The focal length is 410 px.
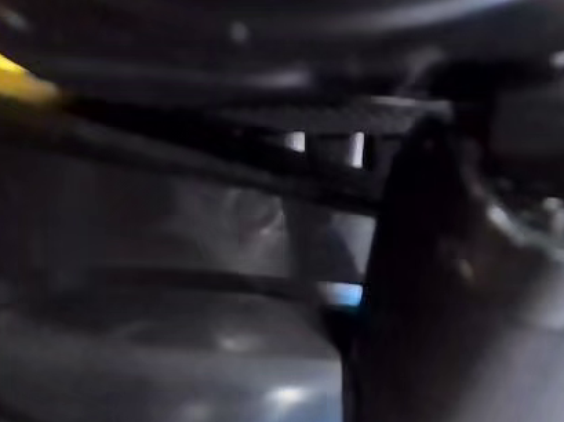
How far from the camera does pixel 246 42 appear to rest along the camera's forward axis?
0.04m

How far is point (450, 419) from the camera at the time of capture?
0.06 metres

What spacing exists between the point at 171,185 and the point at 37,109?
25 mm

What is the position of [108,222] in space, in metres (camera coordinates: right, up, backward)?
(-0.032, -0.002, -0.076)

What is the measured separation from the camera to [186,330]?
8.2 centimetres

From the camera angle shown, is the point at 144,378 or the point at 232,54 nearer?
the point at 232,54

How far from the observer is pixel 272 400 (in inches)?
3.34

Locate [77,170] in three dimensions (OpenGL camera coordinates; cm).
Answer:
(-3.6, 0.7, -7.4)

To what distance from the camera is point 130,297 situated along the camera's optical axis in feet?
0.26

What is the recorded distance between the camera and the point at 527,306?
4.5cm

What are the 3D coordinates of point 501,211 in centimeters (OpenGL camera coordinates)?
(2.4, 0.0, -4.4)

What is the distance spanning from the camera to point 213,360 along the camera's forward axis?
0.273 ft

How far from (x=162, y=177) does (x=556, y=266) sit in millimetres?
60

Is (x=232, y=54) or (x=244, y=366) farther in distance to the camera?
(x=244, y=366)

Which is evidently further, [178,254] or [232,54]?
[178,254]

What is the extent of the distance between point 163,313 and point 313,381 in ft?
0.11

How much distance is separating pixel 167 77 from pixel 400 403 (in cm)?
5.5

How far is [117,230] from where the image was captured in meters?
0.08

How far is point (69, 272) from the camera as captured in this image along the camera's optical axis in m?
0.08

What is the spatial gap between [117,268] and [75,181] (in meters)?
0.02
